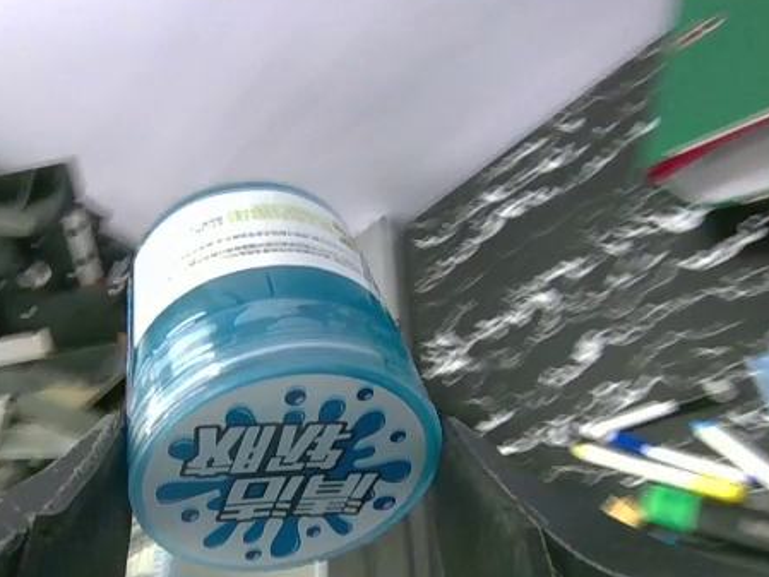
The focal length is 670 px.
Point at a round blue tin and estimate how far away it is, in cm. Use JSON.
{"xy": [285, 422], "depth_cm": 12.1}
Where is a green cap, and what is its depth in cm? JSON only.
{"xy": [670, 507], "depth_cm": 46.4}
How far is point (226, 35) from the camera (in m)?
0.748
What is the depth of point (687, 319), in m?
0.530
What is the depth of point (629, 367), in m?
0.551
